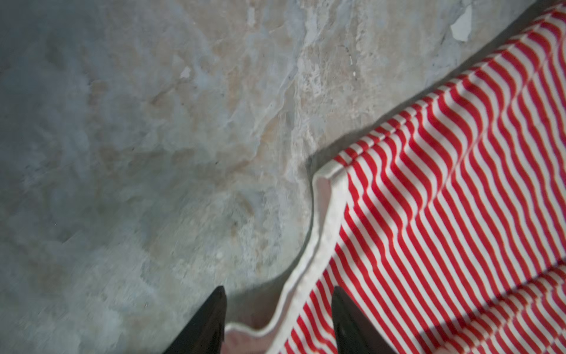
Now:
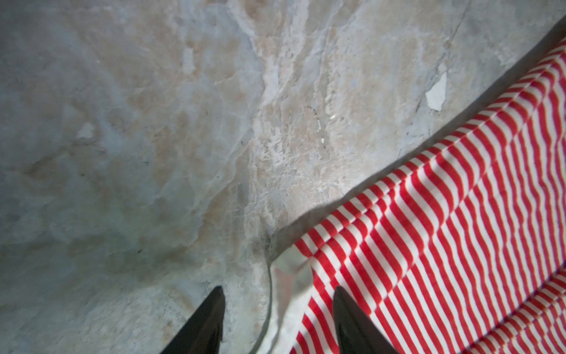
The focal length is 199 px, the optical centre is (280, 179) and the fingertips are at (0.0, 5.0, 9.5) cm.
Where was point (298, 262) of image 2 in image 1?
[335, 169]
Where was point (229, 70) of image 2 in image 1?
[279, 21]
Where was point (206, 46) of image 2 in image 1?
[263, 4]
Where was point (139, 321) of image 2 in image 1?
[215, 219]
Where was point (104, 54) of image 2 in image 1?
[198, 18]
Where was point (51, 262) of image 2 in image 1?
[162, 167]
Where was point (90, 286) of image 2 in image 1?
[185, 187]
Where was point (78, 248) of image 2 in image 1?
[178, 157]
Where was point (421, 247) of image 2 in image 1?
[449, 165]
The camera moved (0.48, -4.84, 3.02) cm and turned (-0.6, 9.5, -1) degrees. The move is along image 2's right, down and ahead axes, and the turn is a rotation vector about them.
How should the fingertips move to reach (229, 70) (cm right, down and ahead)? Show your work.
In image 1: (279, 21)
Lens distortion: small, but non-square pixels can throw off triangulation
Depth: about 9.5 cm
Right of the camera: about -2.4 cm
Down from the camera: about -4.9 cm
From the fingertips = (right, down, depth) - fingertips = (-2.4, -4.9, 9.5) - (0.0, 5.0, 9.5) = (-2.4, -9.9, 0.0) cm
Between the fingers? no
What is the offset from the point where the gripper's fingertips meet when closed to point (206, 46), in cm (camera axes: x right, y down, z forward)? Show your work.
In image 1: (263, 4)
Lens distortion: small, but non-square pixels can throw off triangulation
Depth: about 9.1 cm
Right of the camera: about -3.4 cm
Down from the camera: about -5.7 cm
From the fingertips = (right, down, depth) - fingertips = (-3.4, -5.7, 9.1) - (0.0, 5.0, 9.5) = (-3.4, -10.7, -0.4) cm
Between the fingers? no
